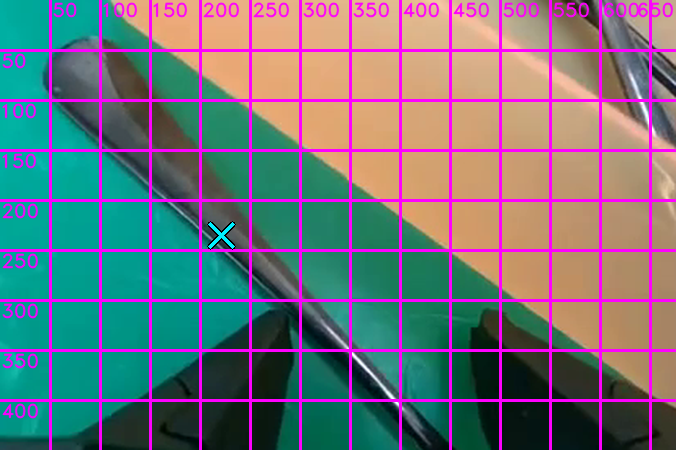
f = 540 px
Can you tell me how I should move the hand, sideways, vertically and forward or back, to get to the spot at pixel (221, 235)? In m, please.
left 0.033 metres, up 0.018 metres, forward 0.011 metres
